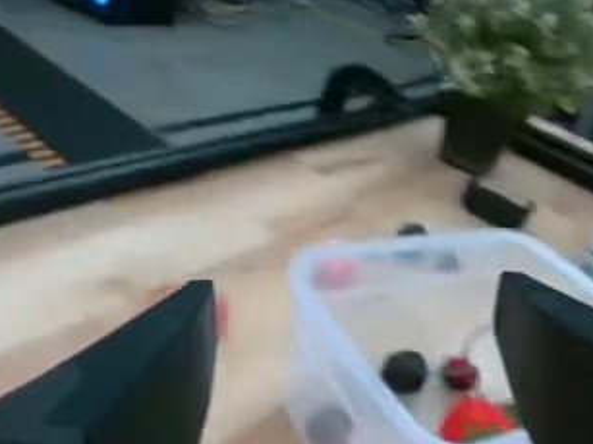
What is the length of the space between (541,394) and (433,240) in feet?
0.783

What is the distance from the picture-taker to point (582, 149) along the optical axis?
0.772 meters

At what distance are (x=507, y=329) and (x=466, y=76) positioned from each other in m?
0.510

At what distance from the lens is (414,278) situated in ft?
1.084

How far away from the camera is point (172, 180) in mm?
476

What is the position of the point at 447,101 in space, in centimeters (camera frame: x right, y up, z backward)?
(15.3, 12.3, -63.0)

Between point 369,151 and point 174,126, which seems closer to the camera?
point 369,151

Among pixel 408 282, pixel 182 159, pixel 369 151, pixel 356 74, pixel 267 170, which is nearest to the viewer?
pixel 408 282

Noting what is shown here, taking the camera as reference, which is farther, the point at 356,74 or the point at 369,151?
the point at 356,74

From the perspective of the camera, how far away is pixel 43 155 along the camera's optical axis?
2.066 m

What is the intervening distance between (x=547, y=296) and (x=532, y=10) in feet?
1.705

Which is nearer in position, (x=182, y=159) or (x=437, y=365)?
(x=437, y=365)

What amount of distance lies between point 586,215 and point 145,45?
2.968 m

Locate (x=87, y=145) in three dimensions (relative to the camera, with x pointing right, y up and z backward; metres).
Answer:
(-0.736, 0.271, -2.195)

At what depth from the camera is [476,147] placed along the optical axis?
0.633 m

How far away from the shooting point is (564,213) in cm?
62.9

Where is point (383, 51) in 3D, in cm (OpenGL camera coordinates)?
(60.9, 120.1, -434.0)

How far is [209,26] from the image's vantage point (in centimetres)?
385.8

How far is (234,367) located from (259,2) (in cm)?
434.9

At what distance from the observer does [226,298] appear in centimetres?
37.9

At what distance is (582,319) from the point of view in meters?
0.086

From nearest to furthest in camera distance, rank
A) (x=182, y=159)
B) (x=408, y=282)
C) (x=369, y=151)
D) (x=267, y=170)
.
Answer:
1. (x=408, y=282)
2. (x=182, y=159)
3. (x=267, y=170)
4. (x=369, y=151)

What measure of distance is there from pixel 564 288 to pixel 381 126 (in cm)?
38.3
